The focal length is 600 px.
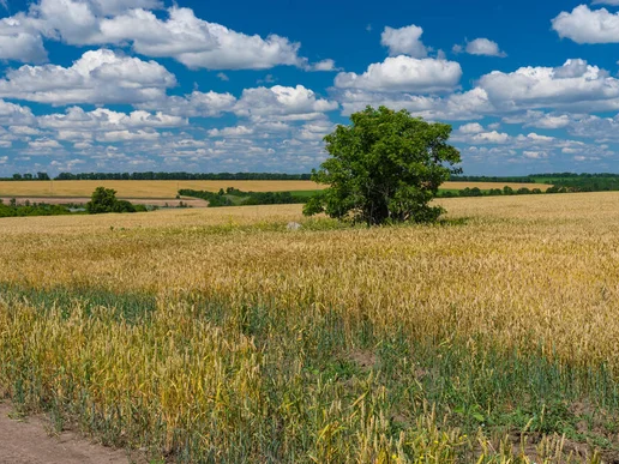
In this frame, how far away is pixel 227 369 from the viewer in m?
6.55

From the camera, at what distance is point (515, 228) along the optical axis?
25.2m

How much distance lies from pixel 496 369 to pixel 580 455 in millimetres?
1567

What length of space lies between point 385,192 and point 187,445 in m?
26.4

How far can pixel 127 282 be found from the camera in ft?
43.0

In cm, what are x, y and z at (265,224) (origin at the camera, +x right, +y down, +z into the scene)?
(-276, -45, 3787)

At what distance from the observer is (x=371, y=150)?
29842mm

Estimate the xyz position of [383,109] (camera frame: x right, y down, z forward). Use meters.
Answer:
(3.88, -6.44, 31.71)

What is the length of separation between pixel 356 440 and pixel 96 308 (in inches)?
228

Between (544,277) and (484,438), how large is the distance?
25.3ft

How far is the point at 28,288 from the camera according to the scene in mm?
13118

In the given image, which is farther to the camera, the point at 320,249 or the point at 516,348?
the point at 320,249

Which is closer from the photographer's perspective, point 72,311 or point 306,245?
point 72,311

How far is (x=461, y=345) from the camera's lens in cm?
742

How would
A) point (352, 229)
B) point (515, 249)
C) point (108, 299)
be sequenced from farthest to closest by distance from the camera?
point (352, 229) → point (515, 249) → point (108, 299)

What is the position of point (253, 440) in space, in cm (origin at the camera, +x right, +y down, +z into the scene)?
(-47, 177, 510)

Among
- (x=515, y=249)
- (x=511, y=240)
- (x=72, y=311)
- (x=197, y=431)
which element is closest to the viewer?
(x=197, y=431)

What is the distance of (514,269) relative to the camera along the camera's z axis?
516 inches

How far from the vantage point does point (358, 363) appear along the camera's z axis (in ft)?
25.0

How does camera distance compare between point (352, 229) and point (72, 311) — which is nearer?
point (72, 311)

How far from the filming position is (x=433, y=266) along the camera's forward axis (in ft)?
44.8

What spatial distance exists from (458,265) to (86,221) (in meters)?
48.9

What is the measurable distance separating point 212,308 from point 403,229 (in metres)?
15.8
